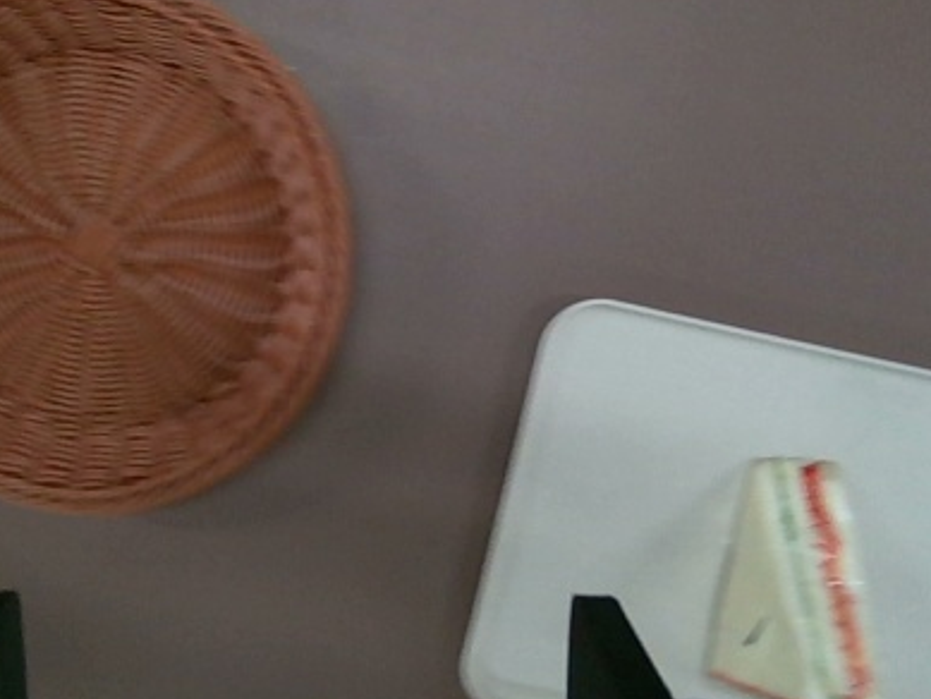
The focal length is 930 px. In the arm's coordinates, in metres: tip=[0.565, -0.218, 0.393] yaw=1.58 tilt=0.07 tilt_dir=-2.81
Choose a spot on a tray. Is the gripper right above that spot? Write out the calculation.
Tray: pixel (633, 463)
Where the gripper would land: (363, 331)
Gap right in the image ≈ 0.161 m
Gap up in the image ≈ -0.081 m
Image right, in the arm's axes = (cos(yaw), sin(yaw)) = (cos(1.58), sin(1.58)) = (-0.009, 1.000)
Image up, in the arm's axes = (-sin(yaw), cos(yaw)) = (-1.000, -0.009)
Move = gap right × image right + gap up × image up = 0.161 × (-0.009, 1.000) + (-0.081) × (-1.000, -0.009) = (0.080, 0.162) m
Target = tip + move = (0.565, -0.218) + (0.080, 0.162) = (0.645, -0.056) m
Length of the move = √(0.080² + 0.162²) = 0.181 m
Lined up (within 0.02 m)? 0.181 ≥ 0.02, so no
